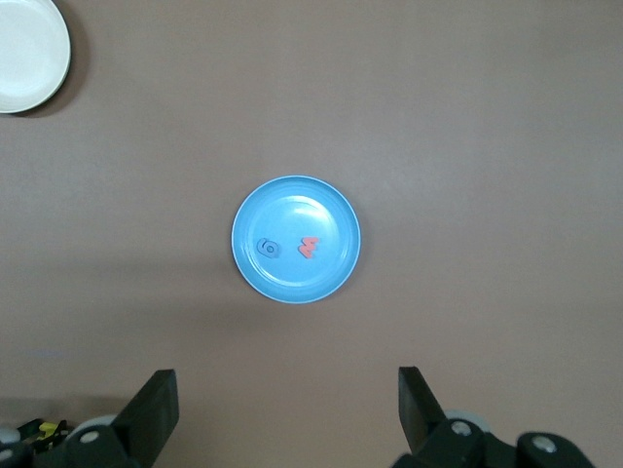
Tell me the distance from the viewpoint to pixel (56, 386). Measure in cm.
61.2
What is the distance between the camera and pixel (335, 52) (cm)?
58.3
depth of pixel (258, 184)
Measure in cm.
59.5
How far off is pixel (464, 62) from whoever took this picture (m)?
0.587
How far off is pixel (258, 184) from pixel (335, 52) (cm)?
23.8
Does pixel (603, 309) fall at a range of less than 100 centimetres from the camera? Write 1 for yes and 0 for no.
1
